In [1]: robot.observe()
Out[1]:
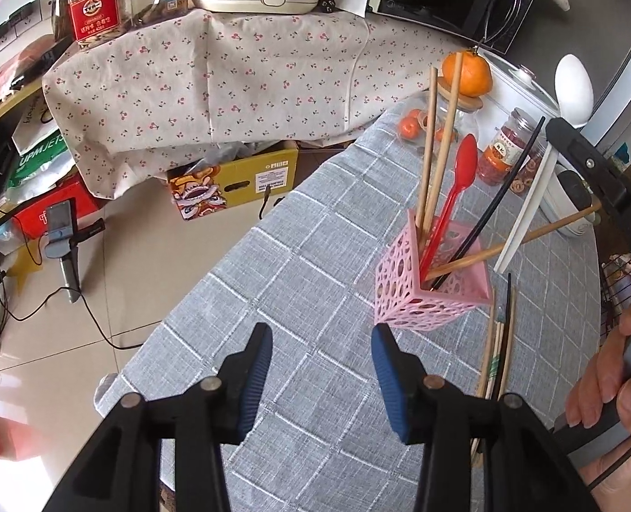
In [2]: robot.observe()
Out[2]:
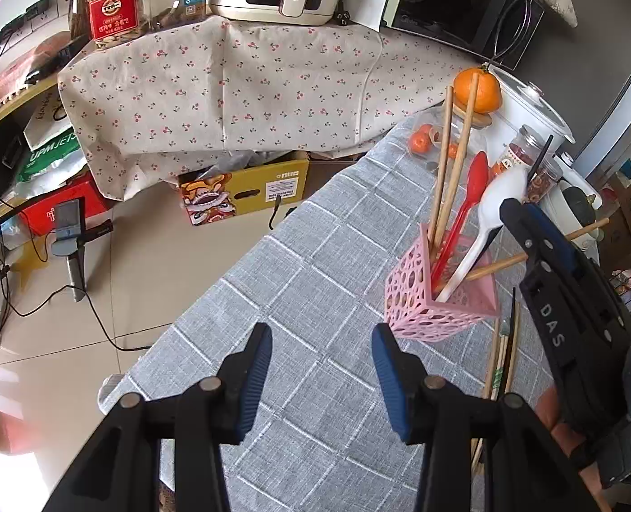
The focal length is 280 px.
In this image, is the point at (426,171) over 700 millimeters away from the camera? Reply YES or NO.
NO
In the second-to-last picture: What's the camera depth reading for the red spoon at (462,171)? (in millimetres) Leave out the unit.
184
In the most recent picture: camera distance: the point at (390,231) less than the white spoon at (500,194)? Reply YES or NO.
NO
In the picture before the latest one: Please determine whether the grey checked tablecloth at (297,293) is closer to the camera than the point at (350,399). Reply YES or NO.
NO
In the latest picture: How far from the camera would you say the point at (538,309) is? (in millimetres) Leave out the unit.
88
